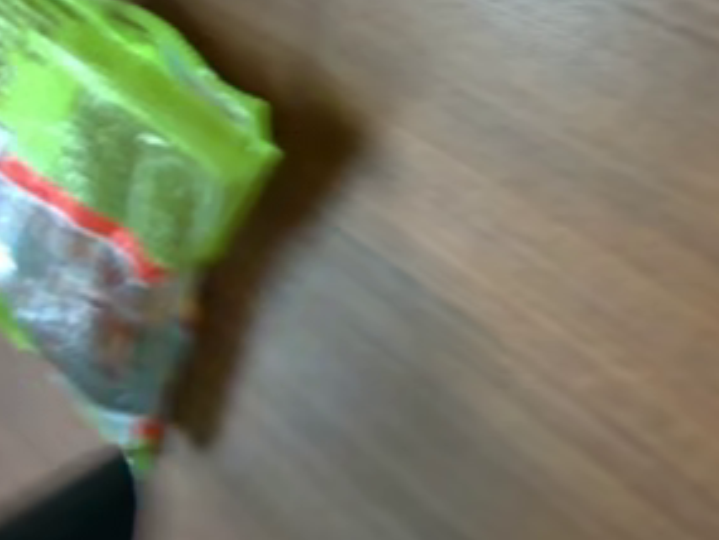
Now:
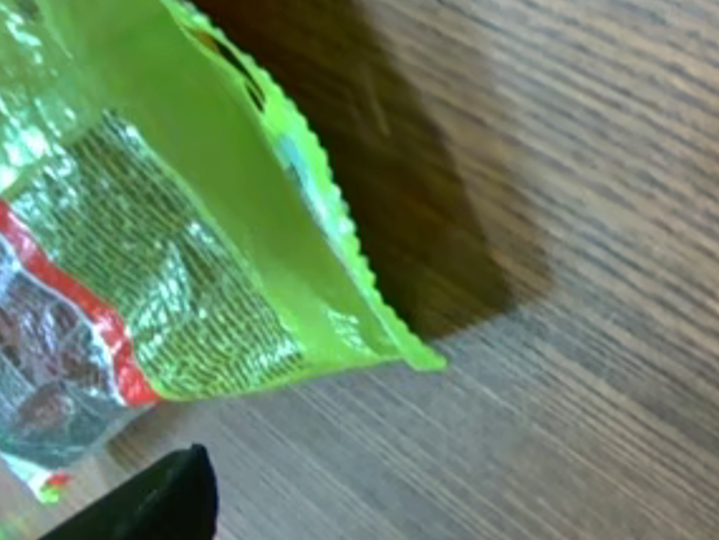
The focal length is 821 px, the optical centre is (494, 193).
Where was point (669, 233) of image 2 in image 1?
[652, 386]
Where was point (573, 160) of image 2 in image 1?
[600, 339]
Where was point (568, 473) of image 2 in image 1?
[579, 531]
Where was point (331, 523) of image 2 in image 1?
out of view
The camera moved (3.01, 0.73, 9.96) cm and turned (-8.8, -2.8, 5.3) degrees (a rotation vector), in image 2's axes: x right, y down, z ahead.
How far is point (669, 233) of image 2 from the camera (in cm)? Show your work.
Match in image 1: (652, 386)
Lens distortion: small
With the camera's turn undone = (652, 386) rotated by (8.8, 2.8, -5.3) degrees = (701, 241)
Parallax in x = 701 - 669 = 32 px
Pixels from centre = 701 - 494 = 207 px
Depth = (focal length * move right - pixels from centre * move ahead) / parallax = (821 * 3.01 - 207 * 9.96) / 32 = (2471.21 - 2061.72) / 32 = 409.49 / 32 = 12.8 cm
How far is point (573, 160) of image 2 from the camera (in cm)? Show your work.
Match in image 1: (600, 339)
Lens distortion: small
With the camera's turn undone = (600, 339) rotated by (8.8, 2.8, -5.3) degrees = (646, 200)
Parallax in x = 646 - 573 = 73 px
Pixels from centre = 646 - 494 = 152 px
Depth = (focal length * move right - pixels from centre * move ahead) / parallax = (821 * 3.01 - 152 * 9.96) / 73 = (2471.21 - 1513.92) / 73 = 957.29 / 73 = 13.1 cm
